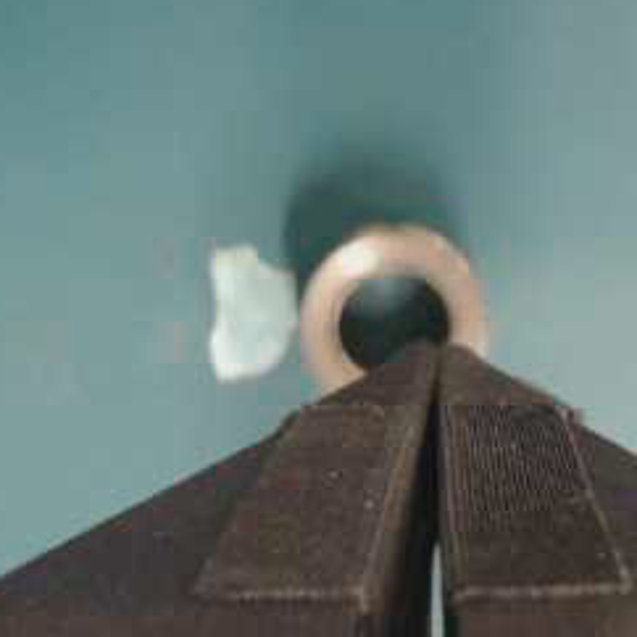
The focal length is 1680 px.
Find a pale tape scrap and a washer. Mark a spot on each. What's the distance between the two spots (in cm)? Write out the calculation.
Pale tape scrap: at (243, 311), depth ≈ 20.6 cm
Washer: at (393, 243), depth ≈ 18.6 cm
Difference across the image ≈ 2.1 cm
Depth difference = 20.6 - 18.6 = 2.0 cm
Straight-line distance = √(difference across the image² + depth difference²) = √(2.1² + 2.0²) = 2.9 cm
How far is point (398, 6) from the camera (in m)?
0.202
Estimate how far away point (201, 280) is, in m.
0.205
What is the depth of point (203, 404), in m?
0.207
